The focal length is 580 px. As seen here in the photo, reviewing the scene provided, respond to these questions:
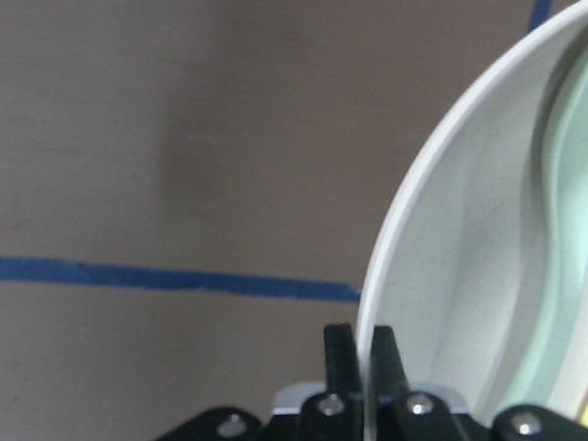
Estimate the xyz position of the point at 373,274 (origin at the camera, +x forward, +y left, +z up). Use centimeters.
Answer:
(14.8, -2.0, -1.4)

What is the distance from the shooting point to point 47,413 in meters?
0.262

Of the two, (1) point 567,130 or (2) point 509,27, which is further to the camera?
(2) point 509,27

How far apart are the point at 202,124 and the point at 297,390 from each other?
151mm

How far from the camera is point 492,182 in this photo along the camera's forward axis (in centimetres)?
16.1

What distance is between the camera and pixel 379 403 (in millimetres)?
120

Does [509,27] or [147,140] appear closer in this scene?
[147,140]

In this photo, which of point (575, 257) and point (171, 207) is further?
point (171, 207)

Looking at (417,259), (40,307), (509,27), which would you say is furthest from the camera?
(509,27)

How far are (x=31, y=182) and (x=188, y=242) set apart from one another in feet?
0.221

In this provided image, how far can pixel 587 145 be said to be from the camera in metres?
0.167

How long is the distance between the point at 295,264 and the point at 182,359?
0.069 m

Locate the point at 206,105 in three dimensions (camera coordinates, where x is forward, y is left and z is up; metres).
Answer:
(0.245, 0.037, 0.048)

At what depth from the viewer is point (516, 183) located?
0.535 feet

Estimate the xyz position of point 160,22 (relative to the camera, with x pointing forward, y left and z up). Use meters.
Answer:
(0.232, 0.053, 0.078)

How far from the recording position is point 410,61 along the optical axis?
0.866 feet

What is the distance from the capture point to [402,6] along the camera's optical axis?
256 millimetres

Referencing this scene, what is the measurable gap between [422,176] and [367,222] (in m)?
0.134

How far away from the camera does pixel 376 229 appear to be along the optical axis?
0.283 meters

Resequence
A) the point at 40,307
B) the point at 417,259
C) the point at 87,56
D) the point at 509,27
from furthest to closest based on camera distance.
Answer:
the point at 509,27 → the point at 40,307 → the point at 87,56 → the point at 417,259

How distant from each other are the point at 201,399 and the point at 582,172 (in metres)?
0.200

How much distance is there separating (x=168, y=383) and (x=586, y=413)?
0.179 meters

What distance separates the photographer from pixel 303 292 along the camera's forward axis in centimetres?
28.1
